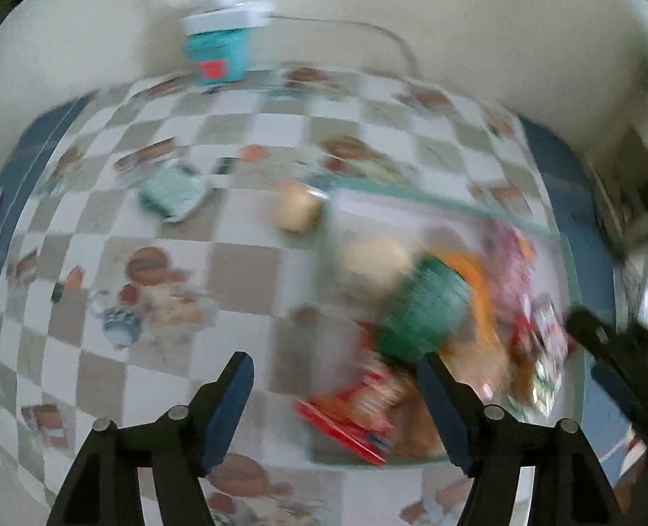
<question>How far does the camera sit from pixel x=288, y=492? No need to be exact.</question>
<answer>0.17 metres.</answer>
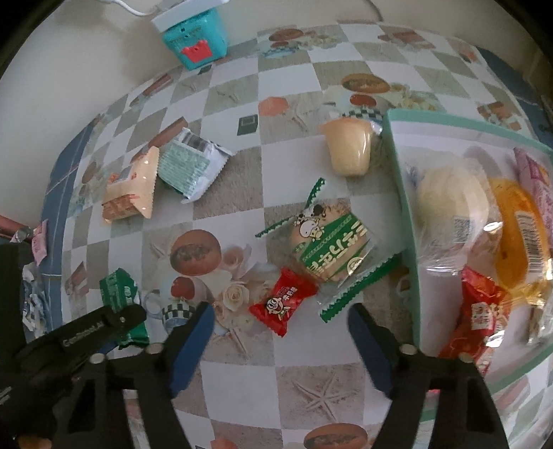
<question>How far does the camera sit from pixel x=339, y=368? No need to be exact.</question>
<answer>0.13 metres.</answer>
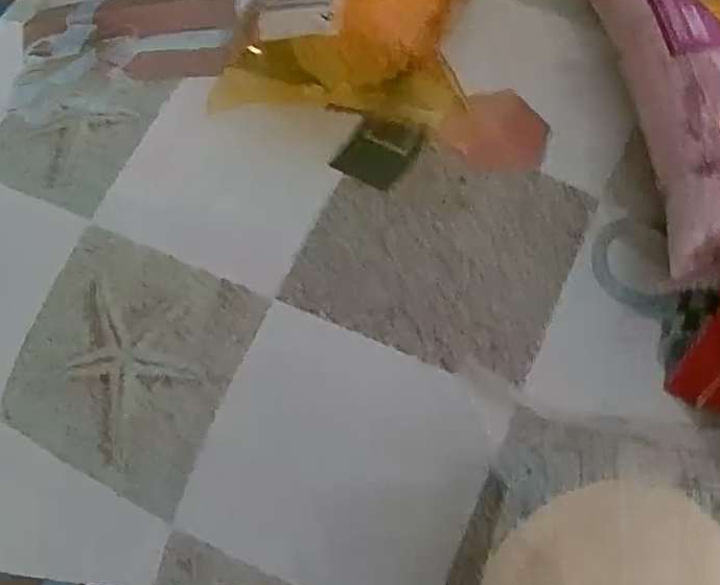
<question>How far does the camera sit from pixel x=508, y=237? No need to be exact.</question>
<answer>0.16 metres.</answer>
